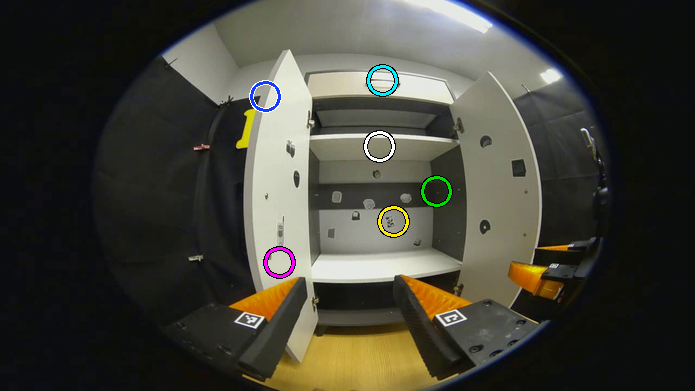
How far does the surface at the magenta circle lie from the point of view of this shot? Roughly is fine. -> 25 centimeters
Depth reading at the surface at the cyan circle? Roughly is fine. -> 45 centimeters
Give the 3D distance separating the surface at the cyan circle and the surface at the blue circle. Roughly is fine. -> 45 centimeters
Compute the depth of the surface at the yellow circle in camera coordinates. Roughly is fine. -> 72 centimeters
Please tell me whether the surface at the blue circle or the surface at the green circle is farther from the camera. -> the surface at the green circle
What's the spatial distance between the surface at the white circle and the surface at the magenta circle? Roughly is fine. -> 48 centimeters
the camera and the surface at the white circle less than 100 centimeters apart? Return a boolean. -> true
